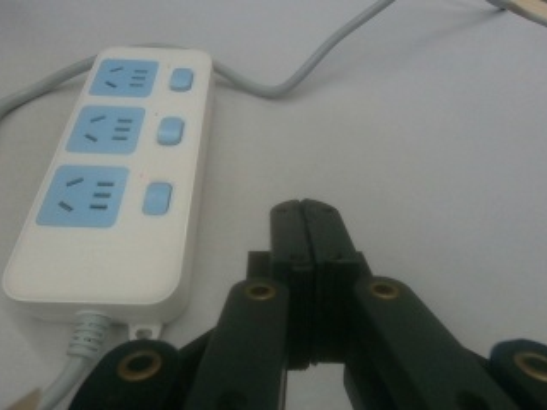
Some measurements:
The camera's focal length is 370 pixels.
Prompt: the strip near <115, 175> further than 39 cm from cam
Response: no

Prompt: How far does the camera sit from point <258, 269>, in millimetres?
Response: 88 mm

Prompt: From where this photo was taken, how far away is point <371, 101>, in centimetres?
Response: 26.1 cm

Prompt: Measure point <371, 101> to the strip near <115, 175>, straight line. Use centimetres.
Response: 17.8 cm

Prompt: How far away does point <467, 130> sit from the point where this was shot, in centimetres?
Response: 25.3 cm

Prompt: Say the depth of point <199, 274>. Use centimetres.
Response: 18.0 cm

